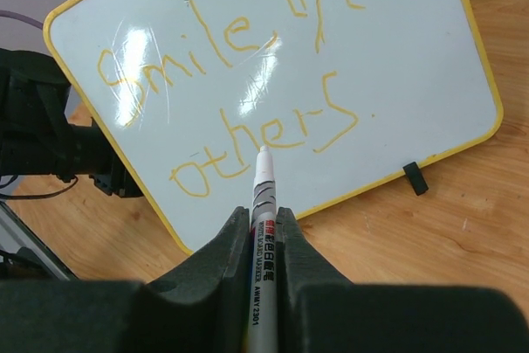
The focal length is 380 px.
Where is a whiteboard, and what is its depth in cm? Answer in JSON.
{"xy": [311, 57], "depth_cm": 32.7}
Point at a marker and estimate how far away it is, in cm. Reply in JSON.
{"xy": [262, 210], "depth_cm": 13.8}
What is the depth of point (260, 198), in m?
0.15
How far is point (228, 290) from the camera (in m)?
0.07
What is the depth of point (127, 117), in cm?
35.9
